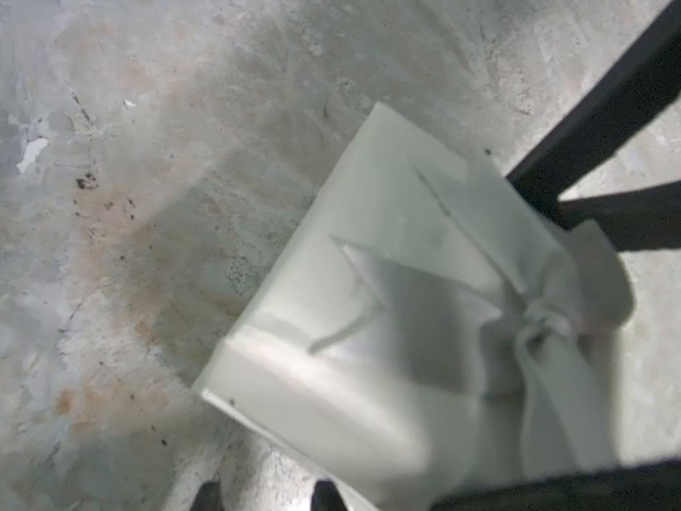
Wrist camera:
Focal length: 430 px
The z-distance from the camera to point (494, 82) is 18.6 cm.
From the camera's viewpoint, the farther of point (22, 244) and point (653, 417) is point (653, 417).
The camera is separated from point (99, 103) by 12.1 cm.
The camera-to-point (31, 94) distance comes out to 11.4 cm.
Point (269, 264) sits 13.3 cm from the camera.
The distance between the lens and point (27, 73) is 11.5 cm.
